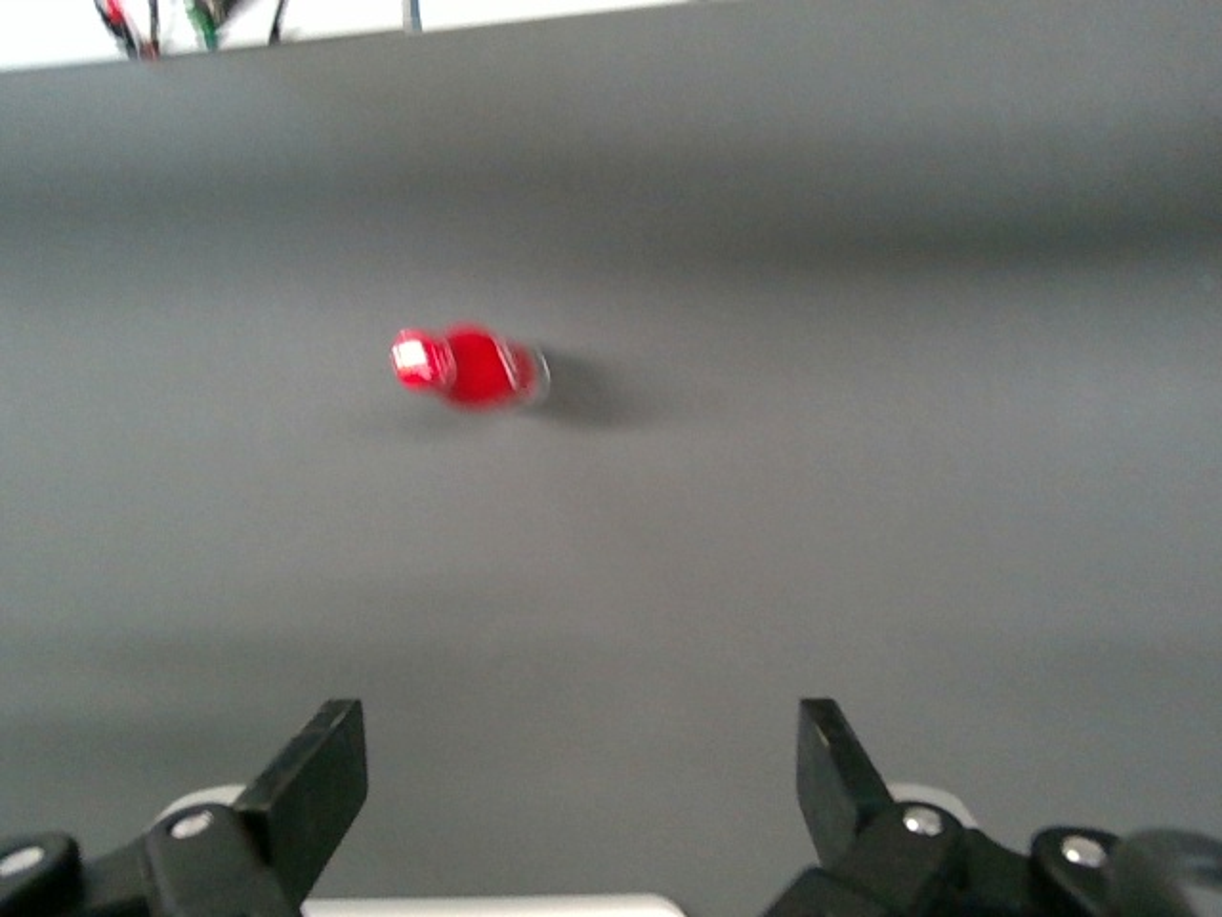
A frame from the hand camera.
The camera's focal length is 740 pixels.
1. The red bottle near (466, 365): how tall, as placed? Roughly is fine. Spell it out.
Seventeen centimetres.
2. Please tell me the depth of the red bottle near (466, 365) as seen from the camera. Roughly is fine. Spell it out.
Forty-three centimetres.
